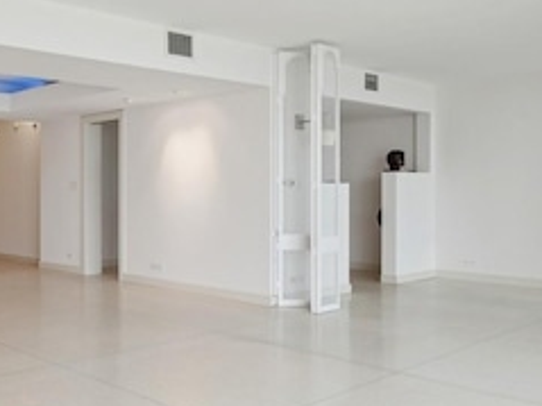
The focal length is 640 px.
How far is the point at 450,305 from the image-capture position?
8.57 metres

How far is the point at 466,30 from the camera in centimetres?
734

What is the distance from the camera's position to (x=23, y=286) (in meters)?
8.95

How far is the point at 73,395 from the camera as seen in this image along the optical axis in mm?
4186

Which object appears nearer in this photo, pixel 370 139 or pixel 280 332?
pixel 280 332

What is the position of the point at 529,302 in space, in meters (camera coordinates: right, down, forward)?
(3.11, 1.25, 8.96)

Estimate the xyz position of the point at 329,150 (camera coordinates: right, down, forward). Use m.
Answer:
(0.63, -0.64, 8.01)

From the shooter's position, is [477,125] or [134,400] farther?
[477,125]

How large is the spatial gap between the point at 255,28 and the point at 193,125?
2.30m

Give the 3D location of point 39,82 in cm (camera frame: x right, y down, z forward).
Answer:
(-359, -187, 932)

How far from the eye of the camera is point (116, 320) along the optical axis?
677cm

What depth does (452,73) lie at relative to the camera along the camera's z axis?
9.99m

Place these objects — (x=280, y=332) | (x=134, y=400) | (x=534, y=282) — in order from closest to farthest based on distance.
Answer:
(x=134, y=400), (x=280, y=332), (x=534, y=282)

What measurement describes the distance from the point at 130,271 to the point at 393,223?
4082 mm

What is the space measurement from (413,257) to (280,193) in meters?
3.55

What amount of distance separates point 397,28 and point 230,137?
2.46 meters

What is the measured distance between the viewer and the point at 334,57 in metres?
7.93

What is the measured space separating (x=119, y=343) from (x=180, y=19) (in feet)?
10.5

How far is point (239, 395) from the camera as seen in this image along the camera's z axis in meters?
4.43

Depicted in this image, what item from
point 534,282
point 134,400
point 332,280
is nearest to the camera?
point 134,400

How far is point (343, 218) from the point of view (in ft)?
27.8

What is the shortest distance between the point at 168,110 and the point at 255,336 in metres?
4.08

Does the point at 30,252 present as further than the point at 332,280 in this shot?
Yes
